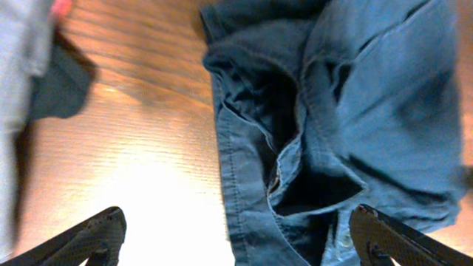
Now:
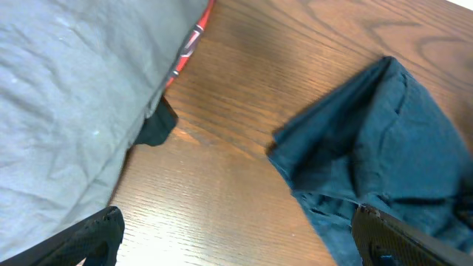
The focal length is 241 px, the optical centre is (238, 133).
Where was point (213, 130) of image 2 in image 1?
[158, 79]
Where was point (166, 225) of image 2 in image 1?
hidden
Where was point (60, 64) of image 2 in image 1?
out of view
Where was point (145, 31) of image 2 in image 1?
out of view
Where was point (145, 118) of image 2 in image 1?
[31, 76]
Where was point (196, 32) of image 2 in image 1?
out of view
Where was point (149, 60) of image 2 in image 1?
out of view
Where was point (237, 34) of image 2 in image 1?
out of view
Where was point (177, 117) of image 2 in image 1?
[96, 66]
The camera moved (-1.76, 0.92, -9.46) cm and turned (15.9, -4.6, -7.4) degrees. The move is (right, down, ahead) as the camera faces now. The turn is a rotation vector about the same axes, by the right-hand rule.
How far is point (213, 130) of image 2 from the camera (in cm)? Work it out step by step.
In image 1: (158, 79)
Lens distortion: small
Without the rotation = (158, 79) rotated by (-15.9, 4.6, 7.4) degrees = (184, 139)
Parallax in x = 184 − 213 = -29 px
Pixels from centre = 184 − 238 = -54 px
Depth = (focal length × move right − pixels from centre × move ahead) / parallax = (241 × (-1.76) − (-54) × (-9.46)) / (-29) = (-424.16 − 510.84) / (-29) = -935 / (-29) = 32.2 cm
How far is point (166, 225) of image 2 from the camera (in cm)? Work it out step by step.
In image 1: hidden, so can't triangulate
Depth by eye ≈ 28.7 cm
